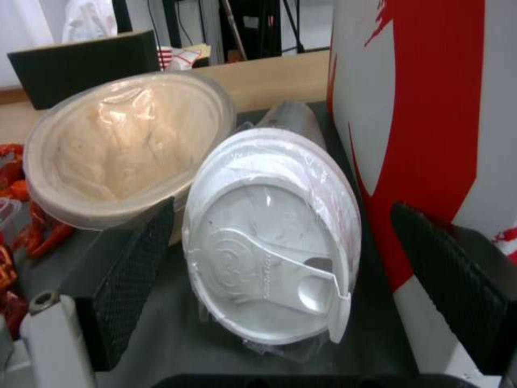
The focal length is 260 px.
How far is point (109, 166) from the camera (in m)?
0.245
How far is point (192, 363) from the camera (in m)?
0.147
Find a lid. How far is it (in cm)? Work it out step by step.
Pixel: (269, 237)
Opposite edges: (182, 236), (360, 236)
Span in pixels = 360 − 182 = 178 px
True span ≈ 8.0 cm
Distance = focal length × true span / span in pixels = 260 × 8.0 / 178 = 11.7 cm
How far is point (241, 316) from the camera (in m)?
0.127
